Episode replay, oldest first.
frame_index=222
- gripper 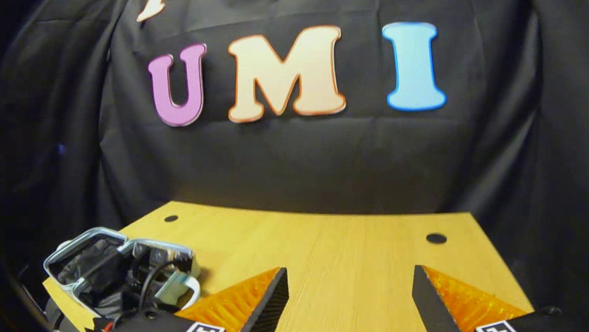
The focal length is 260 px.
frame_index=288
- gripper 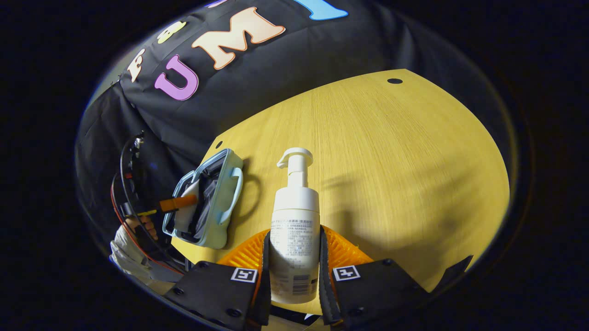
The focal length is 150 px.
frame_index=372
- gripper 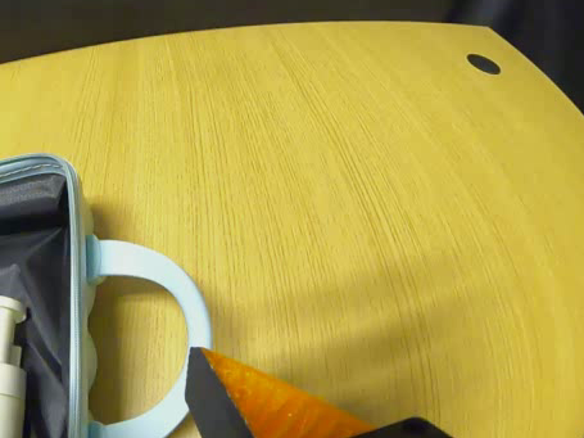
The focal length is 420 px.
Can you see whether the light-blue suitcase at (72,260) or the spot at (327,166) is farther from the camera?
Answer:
the spot at (327,166)
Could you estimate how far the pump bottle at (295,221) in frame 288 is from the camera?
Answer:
0.114 m
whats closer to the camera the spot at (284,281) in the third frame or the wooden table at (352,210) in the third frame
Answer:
the spot at (284,281) in the third frame
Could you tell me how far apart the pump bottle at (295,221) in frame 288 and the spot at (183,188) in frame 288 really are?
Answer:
0.704 m
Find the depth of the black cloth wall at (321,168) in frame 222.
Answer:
0.765 m
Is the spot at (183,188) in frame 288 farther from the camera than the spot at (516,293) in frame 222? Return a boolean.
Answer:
true
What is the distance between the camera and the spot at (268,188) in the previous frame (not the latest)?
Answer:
0.337 m
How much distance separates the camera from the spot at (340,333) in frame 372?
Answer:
0.282 m
